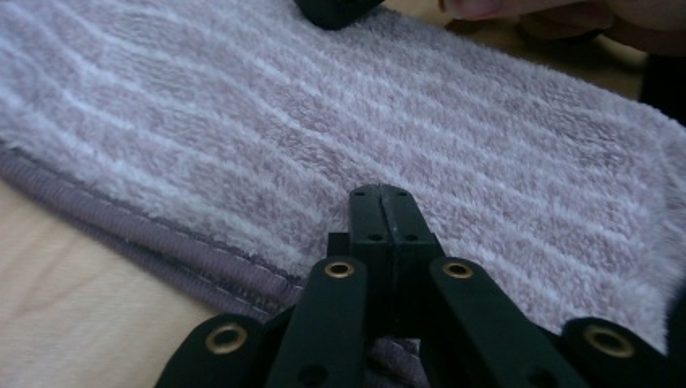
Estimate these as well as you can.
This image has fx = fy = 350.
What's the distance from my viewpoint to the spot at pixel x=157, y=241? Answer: ~113 millimeters
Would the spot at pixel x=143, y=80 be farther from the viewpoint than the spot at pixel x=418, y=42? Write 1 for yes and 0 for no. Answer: 0
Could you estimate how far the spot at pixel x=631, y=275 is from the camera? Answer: ~112 millimeters
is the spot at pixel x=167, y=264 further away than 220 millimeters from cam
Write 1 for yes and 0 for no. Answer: 0
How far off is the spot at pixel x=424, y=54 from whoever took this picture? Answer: ~166 millimeters
